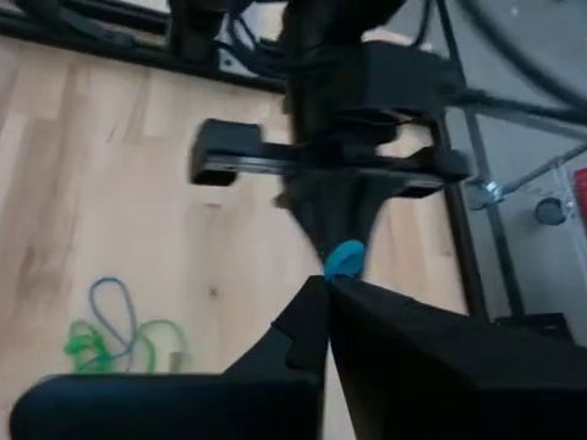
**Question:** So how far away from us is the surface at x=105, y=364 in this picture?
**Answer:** about 33.9cm

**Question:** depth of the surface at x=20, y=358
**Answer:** about 31.9cm

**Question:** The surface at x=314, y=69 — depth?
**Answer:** about 23.8cm

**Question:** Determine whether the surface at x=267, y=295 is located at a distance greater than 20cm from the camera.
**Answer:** yes

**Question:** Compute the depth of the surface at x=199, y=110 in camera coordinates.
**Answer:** about 47.4cm

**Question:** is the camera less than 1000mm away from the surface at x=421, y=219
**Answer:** yes

